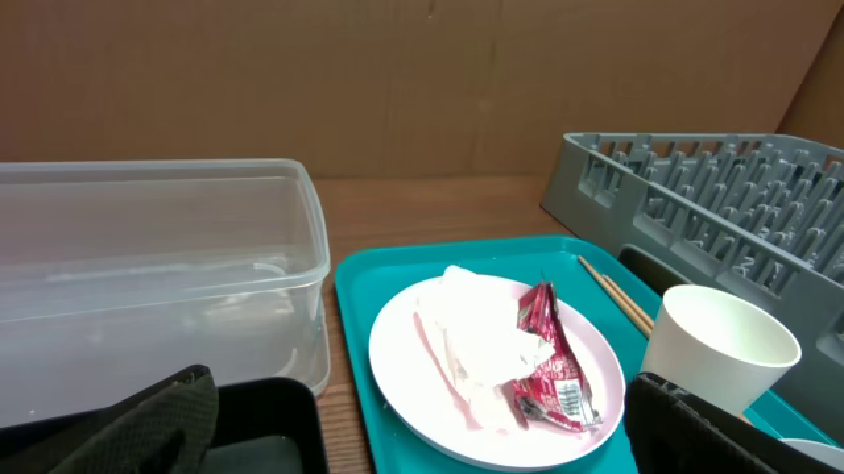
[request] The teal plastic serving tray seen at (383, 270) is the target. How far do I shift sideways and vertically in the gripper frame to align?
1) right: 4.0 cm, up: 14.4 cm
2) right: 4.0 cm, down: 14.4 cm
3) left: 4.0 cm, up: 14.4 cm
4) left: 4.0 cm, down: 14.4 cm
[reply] 4)
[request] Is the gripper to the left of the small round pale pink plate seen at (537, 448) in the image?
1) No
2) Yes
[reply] 2)
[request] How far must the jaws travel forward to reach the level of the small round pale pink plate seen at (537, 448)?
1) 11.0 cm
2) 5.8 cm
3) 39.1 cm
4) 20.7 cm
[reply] 1)
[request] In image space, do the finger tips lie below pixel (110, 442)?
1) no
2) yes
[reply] 1)
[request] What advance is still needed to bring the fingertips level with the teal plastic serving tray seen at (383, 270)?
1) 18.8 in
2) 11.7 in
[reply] 2)
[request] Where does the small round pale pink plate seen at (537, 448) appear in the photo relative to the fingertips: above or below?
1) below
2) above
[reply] 1)
